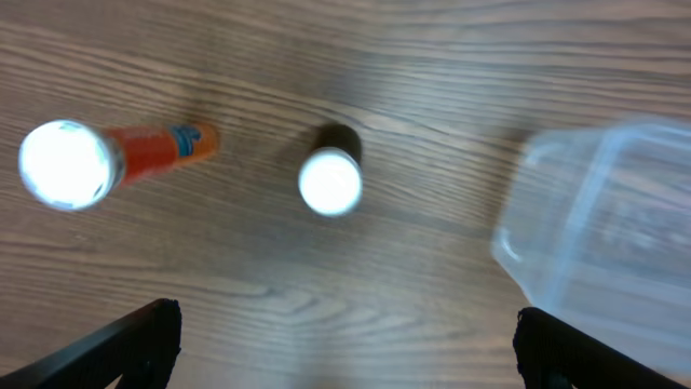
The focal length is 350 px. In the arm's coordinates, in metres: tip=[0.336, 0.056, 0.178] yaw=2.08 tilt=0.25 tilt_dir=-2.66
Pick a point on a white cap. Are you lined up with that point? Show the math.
White cap: at (66, 152)
Going straight down, the gripper lands at: (344, 189)
Offset right in the picture ~ -0.108 m
Offset up in the picture ~ 0.040 m
Picture right, in the arm's axes = (cos(yaw), sin(yaw)) = (cos(2.08), sin(2.08)) = (-0.487, 0.873)
Picture up, in the arm's axes = (-sin(yaw), cos(yaw)) = (-0.873, -0.487)
Move = offset right * picture right + offset up * picture up = -0.108 * (-0.487, 0.873) + 0.040 * (-0.873, -0.487) = (0.018, -0.114) m
New position = tip + move = (0.336, 0.056) + (0.018, -0.114) = (0.354, -0.058) m
Distance to move = sqrt(0.018**2 + (-0.114)**2) = 0.115 m
Lined up (within 0.02 m)? 0.115 >= 0.02, so no
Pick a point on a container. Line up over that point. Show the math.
Container: at (591, 244)
Going straight down, the gripper lands at: (344, 189)
Offset right in the picture ~ 0.207 m
Offset up in the picture ~ -0.045 m
Picture right, in the arm's axes = (cos(yaw), sin(yaw)) = (cos(2.08), sin(2.08)) = (-0.487, 0.873)
Picture up, in the arm's axes = (-sin(yaw), cos(yaw)) = (-0.873, -0.487)
Move = offset right * picture right + offset up * picture up = 0.207 * (-0.487, 0.873) + (-0.045) * (-0.873, -0.487) = (-0.062, 0.203) m
New position = tip + move = (0.336, 0.056) + (-0.062, 0.203) = (0.274, 0.259) m
Distance to move = sqrt((-0.062)**2 + 0.203**2) = 0.212 m
Already lined up (within 0.02 m)? 0.212 >= 0.02, so no
